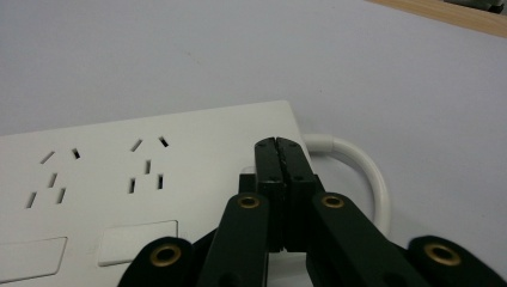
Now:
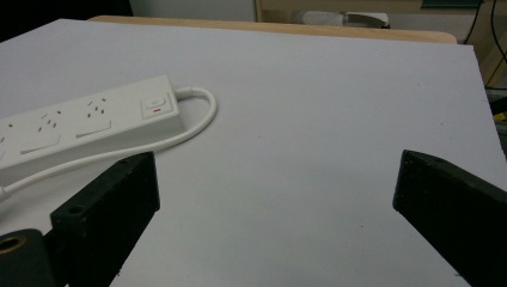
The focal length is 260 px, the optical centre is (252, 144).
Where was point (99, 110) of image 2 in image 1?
[154, 175]
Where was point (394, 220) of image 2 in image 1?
out of view
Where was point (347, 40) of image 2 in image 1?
out of view
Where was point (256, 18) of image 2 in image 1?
out of view
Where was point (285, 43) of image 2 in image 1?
[484, 53]
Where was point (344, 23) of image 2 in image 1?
out of view
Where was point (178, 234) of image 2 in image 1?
out of view
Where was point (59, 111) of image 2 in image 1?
[76, 152]
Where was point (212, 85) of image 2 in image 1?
[361, 129]
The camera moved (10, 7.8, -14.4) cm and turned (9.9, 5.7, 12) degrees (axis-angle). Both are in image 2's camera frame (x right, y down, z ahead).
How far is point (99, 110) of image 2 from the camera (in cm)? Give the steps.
Match in image 1: (154, 175)
Lens distortion: small
With the camera's turn undone = (154, 175) rotated by (-9.9, -5.7, -12) degrees = (133, 249)
Parallax in y = 249 - 110 = 139 px
Pixels from centre = 249 - 144 = 105 px
Depth = (focal length * move down - pixels from centre * move ahead) / parallax = (260 * 7.8 - 105 * (-14.4)) / 139 = (2028 - (-1512)) / 139 = 3540 / 139 = 25.5 cm
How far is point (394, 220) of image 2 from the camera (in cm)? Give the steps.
Match in image 1: out of view, so can't triangulate
Estimated depth: about 16.6 cm
